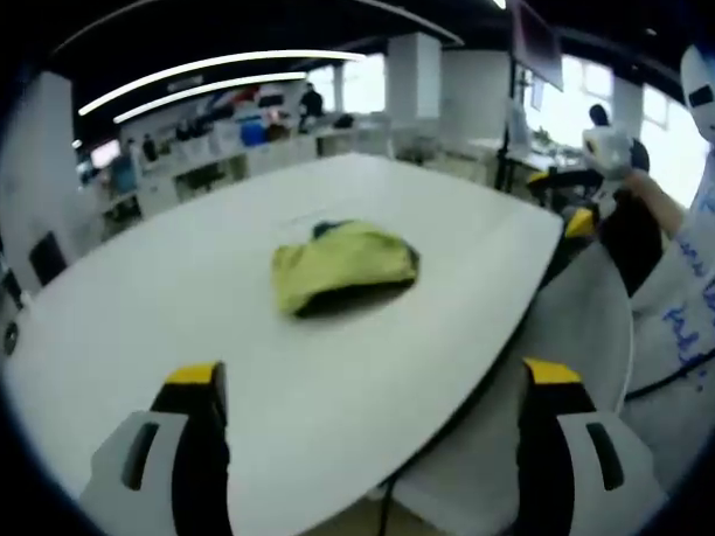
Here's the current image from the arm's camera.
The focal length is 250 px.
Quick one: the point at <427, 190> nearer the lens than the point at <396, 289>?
no
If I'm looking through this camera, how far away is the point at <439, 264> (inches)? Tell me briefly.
Measured from the camera, the point at <439, 264> is 18.8 inches away.
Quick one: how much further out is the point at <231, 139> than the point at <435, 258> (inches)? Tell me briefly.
The difference in camera distance, the point at <231, 139> minus the point at <435, 258>, is 60.4 inches.
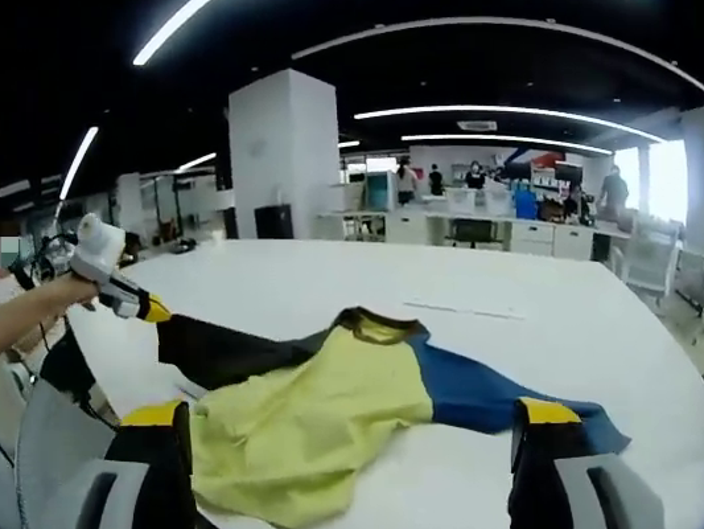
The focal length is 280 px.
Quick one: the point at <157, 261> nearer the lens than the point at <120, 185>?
yes
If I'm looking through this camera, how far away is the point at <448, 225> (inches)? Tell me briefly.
Measured from the camera, the point at <448, 225> is 128.9 inches away.
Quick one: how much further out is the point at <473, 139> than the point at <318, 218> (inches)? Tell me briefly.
The difference in camera distance, the point at <473, 139> minus the point at <318, 218>, is 109.9 inches.
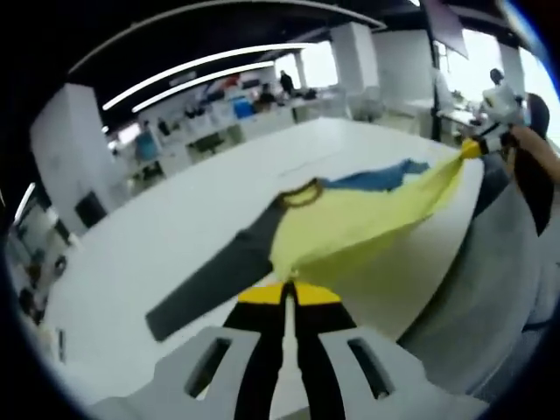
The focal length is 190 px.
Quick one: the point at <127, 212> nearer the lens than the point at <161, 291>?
no
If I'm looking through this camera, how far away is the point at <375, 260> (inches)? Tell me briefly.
Measured from the camera, the point at <375, 260> is 11.8 inches away.
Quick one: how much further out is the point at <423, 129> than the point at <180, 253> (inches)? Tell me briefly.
The difference in camera distance, the point at <423, 129> minus the point at <180, 253>, is 52.3 inches.
